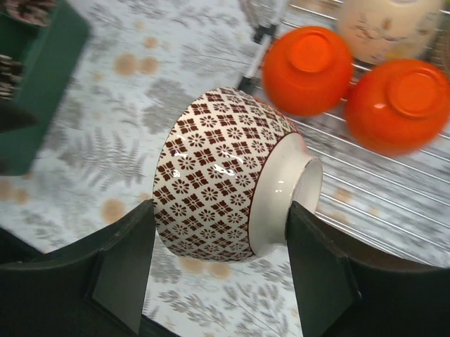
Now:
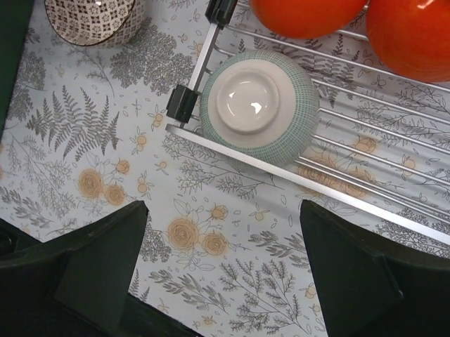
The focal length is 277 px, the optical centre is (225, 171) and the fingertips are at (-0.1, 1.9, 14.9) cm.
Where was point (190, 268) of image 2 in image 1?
[197, 289]
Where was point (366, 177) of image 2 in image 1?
[343, 220]
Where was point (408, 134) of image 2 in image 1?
[373, 190]
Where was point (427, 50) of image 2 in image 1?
[383, 137]
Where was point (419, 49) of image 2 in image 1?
[378, 135]
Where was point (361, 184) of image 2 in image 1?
[339, 225]
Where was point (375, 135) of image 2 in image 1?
[349, 188]
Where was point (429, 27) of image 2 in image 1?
[384, 121]
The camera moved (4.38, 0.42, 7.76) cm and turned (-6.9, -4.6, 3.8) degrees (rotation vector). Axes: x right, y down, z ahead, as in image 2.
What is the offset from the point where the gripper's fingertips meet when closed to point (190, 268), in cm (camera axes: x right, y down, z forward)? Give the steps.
In image 1: (197, 289)
Lens distortion: small
With the camera's turn undone = (197, 289) rotated by (6.9, 4.6, -3.8) degrees = (226, 252)
Disparity in x = 226 − 190 = 36 px
Pixels from centre = 226 − 225 = 1 px
Depth = (focal length × move right − pixels from centre × move ahead) ÷ disparity = (277 × 4.38 − 1 × 7.76) ÷ 36 = (1213.26 − 7.76) ÷ 36 = 1205.5 ÷ 36 = 33.5 cm
Right of the camera = (x − centre x) × depth ÷ focal length = (190 − 225) × 33.5 ÷ 277 = -4.2 cm
Down from the camera = (y − centre y) × depth ÷ focal length = (268 − 171) × 33.5 ÷ 277 = 11.7 cm
From the fingertips = (right, down, depth) − fingertips = (-4.2, 11.7, 33.5) − (-0.1, 1.9, 14.9) = (-4.1, 9.8, 18.6) cm
Between the fingers? no
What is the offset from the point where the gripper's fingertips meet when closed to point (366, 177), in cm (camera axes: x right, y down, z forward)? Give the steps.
In image 1: (343, 220)
Lens distortion: small
With the camera's turn undone = (343, 220) rotated by (6.9, 4.6, -3.8) degrees = (371, 179)
Disparity in x = 371 − 366 = 5 px, too small to triangulate
Estimated depth ≈ 28.1 cm
Right of the camera ≈ 14.5 cm
Down from the camera ≈ 0.6 cm
From the fingertips = (right, down, depth) − fingertips = (14.5, 0.6, 28.1) − (-0.1, 1.9, 14.9) = (14.6, -1.3, 13.2) cm
Between the fingers? no
